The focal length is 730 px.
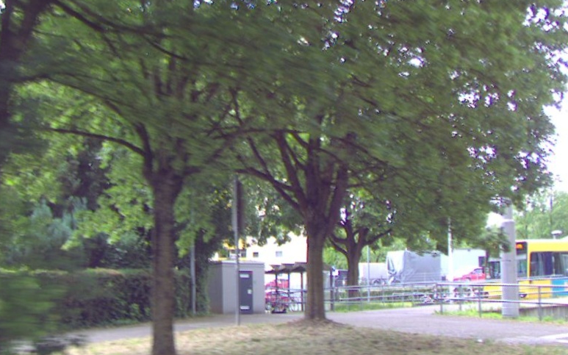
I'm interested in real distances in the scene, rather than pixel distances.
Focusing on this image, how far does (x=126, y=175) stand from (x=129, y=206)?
20.7 inches

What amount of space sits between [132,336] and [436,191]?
5960mm

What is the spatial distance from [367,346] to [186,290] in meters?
11.4

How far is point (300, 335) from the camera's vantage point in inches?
511

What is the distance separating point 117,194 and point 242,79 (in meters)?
6.44

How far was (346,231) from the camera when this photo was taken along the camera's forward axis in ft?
163

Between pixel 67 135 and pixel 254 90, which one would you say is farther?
pixel 67 135

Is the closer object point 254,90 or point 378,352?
point 254,90

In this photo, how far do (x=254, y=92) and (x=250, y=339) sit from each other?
673 centimetres

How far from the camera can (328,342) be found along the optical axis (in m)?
11.6

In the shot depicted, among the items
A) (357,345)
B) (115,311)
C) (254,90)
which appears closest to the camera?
(254,90)

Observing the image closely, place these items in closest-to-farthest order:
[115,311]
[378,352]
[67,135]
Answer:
[378,352]
[67,135]
[115,311]

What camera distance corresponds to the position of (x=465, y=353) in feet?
34.9

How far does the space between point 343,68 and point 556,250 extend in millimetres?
32702

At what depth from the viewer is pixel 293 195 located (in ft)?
54.0

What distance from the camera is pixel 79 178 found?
78.1 feet

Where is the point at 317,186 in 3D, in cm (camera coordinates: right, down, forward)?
(64, 19, 1629)

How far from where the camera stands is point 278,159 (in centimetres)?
1755

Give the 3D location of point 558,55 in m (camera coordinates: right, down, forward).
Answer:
(5.42, -2.34, 16.90)

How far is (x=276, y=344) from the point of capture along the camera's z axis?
11.2 m

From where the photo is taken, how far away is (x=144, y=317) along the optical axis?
766 inches

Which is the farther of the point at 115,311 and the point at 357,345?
the point at 115,311

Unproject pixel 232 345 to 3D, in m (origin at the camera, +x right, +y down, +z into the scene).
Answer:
(-0.78, 2.47, 11.16)
